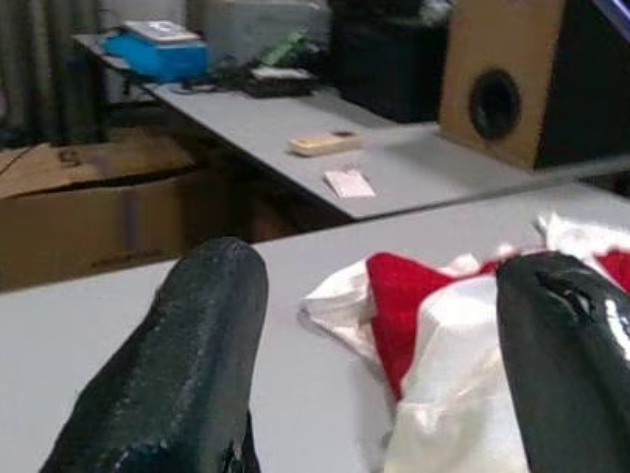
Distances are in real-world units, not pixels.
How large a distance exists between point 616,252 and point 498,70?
0.487 metres

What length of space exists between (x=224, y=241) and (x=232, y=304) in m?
0.019

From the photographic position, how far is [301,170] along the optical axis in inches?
35.18

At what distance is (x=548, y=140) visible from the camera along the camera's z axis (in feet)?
2.995

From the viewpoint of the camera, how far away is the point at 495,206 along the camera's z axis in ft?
2.638

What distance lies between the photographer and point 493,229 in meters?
0.744

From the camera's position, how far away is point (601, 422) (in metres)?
0.067

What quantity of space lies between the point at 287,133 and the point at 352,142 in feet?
0.416

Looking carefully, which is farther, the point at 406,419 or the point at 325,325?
the point at 325,325

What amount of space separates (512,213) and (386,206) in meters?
0.156

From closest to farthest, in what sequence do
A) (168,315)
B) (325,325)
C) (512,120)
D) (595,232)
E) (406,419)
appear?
1. (168,315)
2. (406,419)
3. (325,325)
4. (595,232)
5. (512,120)

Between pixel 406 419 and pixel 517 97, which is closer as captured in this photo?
pixel 406 419

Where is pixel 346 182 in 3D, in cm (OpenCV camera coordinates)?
(4.2, -7.1, 84.6)

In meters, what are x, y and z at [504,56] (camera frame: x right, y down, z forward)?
(0.281, -0.265, 0.929)

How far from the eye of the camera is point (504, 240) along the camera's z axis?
2.350 ft

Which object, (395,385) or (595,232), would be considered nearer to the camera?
(395,385)

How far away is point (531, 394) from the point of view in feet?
0.287

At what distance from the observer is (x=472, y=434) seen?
1.089ft

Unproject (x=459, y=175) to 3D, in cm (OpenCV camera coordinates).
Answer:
(20.9, -8.8, 90.9)

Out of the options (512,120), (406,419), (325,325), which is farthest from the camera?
(512,120)

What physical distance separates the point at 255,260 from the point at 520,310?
0.130ft

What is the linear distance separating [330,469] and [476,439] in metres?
0.105

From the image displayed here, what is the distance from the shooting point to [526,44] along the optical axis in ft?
2.924
